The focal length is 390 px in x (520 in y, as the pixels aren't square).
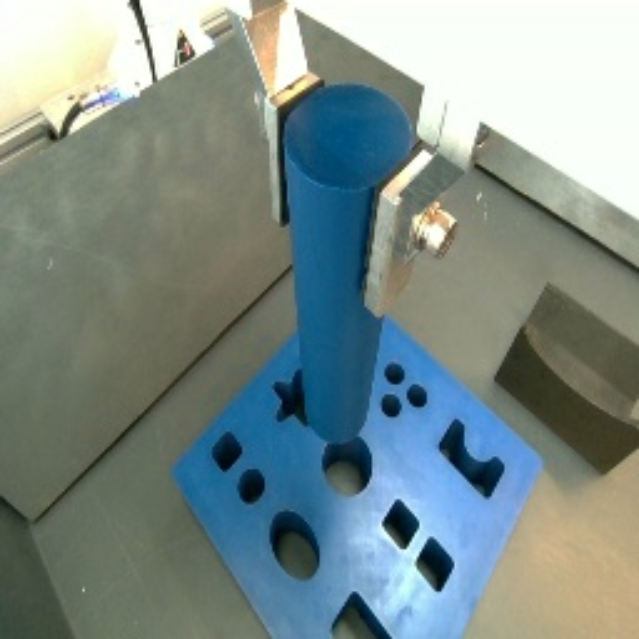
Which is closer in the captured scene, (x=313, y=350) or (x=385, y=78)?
(x=313, y=350)

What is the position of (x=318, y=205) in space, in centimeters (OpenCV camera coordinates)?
(0.2, -2.6, 11.7)

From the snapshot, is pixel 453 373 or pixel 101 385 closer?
pixel 101 385

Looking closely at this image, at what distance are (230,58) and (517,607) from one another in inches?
19.96

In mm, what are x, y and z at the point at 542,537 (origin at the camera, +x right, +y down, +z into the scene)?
(212, 149, 355)

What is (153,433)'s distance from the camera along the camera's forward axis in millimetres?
408

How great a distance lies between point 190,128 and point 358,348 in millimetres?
349

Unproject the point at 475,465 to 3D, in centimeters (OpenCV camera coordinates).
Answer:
(14.4, 9.5, 34.3)

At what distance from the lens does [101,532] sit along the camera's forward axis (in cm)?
36.3

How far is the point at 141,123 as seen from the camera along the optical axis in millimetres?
403

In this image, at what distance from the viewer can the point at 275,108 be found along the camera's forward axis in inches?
5.02

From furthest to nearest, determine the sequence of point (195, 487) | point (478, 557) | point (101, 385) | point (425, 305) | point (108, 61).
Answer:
point (108, 61), point (425, 305), point (101, 385), point (195, 487), point (478, 557)

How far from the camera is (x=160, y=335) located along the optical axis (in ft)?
1.378

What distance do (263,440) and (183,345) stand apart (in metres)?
0.143

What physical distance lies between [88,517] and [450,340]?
404 mm

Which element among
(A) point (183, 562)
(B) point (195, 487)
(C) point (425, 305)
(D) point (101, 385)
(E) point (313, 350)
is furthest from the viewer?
(C) point (425, 305)

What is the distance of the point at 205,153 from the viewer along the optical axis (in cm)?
44.1

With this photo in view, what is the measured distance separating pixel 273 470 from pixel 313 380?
6.60 inches

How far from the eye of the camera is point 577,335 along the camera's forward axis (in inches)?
17.12

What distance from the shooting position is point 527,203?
562 mm

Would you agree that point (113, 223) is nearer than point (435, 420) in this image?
No

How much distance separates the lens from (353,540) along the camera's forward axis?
30.9cm

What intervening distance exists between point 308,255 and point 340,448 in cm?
25.8
